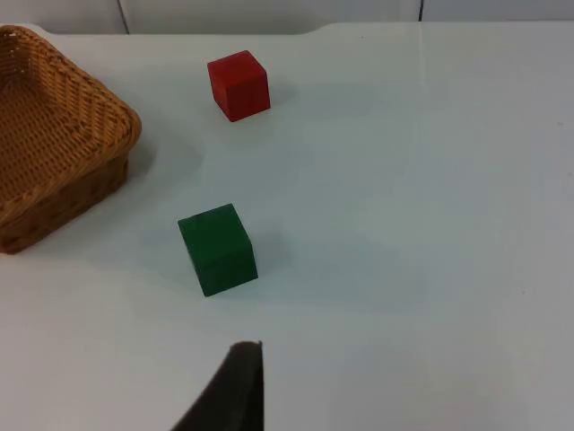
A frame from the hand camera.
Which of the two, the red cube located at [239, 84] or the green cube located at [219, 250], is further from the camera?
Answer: The red cube
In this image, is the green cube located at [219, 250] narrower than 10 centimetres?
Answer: Yes
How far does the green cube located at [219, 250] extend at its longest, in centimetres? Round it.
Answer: 7 centimetres
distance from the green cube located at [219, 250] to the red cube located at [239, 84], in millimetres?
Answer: 219 millimetres
